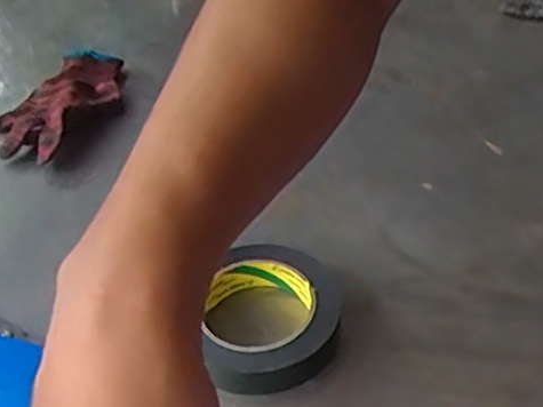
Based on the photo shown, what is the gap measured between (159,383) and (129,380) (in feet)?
0.035

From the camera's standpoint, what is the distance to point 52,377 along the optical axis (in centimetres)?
26.0

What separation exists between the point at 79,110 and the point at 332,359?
38.1 cm

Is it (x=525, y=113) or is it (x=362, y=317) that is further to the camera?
(x=525, y=113)

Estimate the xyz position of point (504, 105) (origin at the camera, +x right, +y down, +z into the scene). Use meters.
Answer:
(0.223, -0.094, 0.690)

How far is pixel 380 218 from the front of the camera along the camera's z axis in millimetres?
576

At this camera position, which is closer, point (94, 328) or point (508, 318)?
point (94, 328)

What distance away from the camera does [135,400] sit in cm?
24.1

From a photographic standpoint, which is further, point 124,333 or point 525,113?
point 525,113

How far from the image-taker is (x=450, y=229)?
572 millimetres

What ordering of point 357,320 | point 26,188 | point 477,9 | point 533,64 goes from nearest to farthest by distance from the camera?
point 357,320 < point 26,188 < point 533,64 < point 477,9

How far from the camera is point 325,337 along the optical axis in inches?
18.20

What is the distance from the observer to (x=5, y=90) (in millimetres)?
863

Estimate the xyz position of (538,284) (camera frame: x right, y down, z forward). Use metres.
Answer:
(0.191, 0.058, 0.516)

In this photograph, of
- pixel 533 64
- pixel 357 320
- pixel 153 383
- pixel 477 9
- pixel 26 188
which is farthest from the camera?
pixel 477 9

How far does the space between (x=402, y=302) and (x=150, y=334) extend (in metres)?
0.293

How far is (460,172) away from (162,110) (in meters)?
0.375

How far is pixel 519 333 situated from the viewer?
48.5 centimetres

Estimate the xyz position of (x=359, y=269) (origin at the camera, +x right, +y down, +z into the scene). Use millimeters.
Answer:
(66, 49, 535)

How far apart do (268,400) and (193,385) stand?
0.663ft

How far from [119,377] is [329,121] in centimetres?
17.7

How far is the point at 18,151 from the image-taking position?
675mm

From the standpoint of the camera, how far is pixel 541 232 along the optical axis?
558 mm
